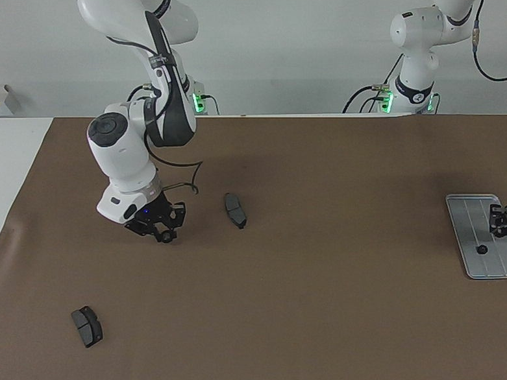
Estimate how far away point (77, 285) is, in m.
0.909
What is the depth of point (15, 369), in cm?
80.4
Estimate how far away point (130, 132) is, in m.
0.704
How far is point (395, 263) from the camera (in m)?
0.960
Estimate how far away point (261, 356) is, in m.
0.825
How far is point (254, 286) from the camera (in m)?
0.918
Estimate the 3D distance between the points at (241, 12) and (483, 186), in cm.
115.4
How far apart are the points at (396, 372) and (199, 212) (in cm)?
59.6
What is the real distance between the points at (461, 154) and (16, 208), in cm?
121.7
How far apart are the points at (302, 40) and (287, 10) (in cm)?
15.6
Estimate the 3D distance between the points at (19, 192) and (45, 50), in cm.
96.8
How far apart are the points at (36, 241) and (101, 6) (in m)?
0.592
